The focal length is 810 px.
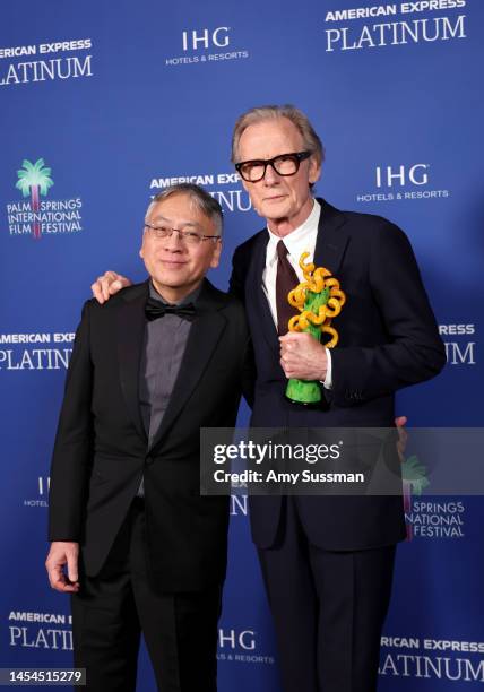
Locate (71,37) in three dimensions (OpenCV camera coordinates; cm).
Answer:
(-66, -119, 313)

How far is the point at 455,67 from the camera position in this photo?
105 inches

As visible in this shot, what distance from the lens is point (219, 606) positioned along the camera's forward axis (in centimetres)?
204

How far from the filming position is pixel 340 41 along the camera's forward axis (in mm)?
2803

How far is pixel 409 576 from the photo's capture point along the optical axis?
2.87m

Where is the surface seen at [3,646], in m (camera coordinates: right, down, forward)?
(-0.98, 1.24, 3.33)

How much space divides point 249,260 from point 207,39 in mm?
1261

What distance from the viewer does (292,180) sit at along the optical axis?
6.10ft

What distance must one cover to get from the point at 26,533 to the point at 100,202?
53.4 inches

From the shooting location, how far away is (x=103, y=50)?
3.09 m

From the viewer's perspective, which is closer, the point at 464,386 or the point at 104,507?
the point at 104,507

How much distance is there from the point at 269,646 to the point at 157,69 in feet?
7.23

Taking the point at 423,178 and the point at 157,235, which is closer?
the point at 157,235

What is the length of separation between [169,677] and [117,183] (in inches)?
72.6

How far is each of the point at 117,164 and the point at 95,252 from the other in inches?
13.6

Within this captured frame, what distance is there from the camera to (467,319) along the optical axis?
8.99 ft

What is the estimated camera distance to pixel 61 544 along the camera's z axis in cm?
196

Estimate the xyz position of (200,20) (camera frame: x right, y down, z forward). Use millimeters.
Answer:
(-151, -1189, 2955)

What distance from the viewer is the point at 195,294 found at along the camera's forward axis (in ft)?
6.51

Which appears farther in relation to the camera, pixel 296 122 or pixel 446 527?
pixel 446 527

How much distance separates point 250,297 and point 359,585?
72 cm
